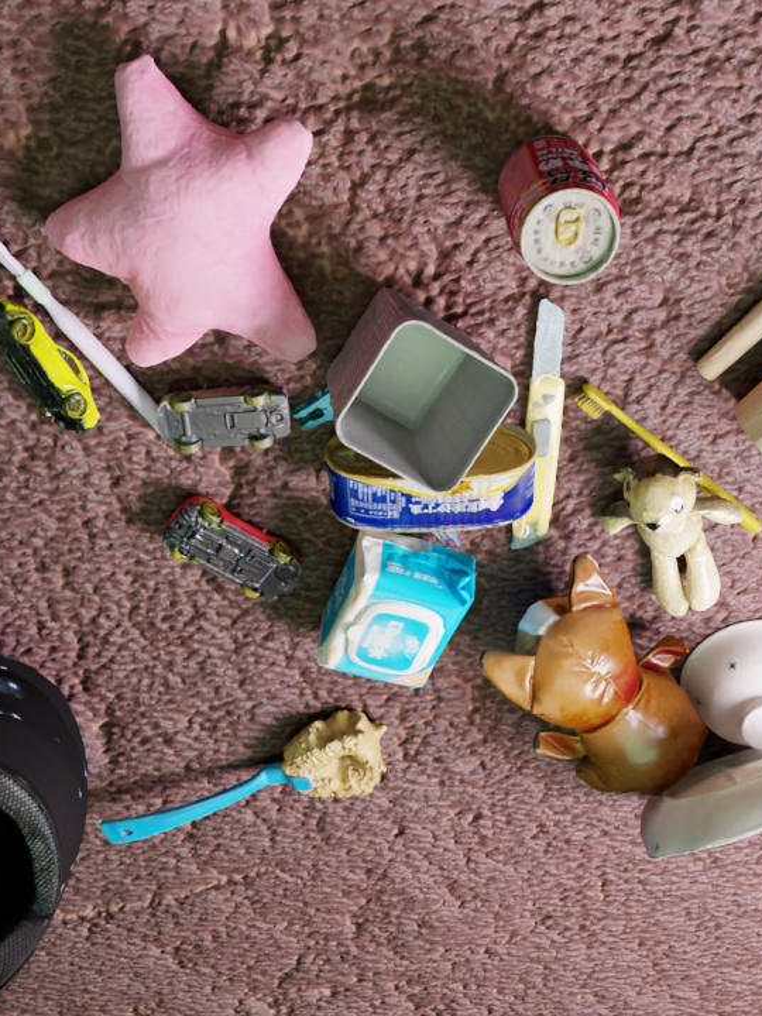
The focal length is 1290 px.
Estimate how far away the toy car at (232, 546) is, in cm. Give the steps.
Edge pixels: (169, 517), (296, 583)
Physical size ~ 10.6 cm
Apparent size = sqrt((296 - 169)**2 + (583 - 517)**2) = 143 px
Depth = focal length * physical size / apparent size = 1290 * 10.6 / 143 = 95.6 cm
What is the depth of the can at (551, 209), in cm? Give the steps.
Edge pixels: (558, 134), (558, 284)
Physical size ~ 9.2 cm
Apparent size = 284 - 134 = 150 px
Depth = focal length * physical size / apparent size = 1290 * 9.2 / 150 = 79.1 cm
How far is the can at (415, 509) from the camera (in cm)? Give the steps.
Edge pixels: (329, 487), (536, 474)
Physical size ~ 14.6 cm
Apparent size = sqrt((536 - 329)**2 + (487 - 474)**2) = 207 px
Depth = focal length * physical size / apparent size = 1290 * 14.6 / 207 = 91.0 cm
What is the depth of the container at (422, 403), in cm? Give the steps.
Edge pixels: (341, 350), (487, 441)
Physical size ~ 11.2 cm
Apparent size = sqrt((487 - 341)**2 + (441 - 350)**2) = 172 px
Depth = focal length * physical size / apparent size = 1290 * 11.2 / 172 = 84.0 cm
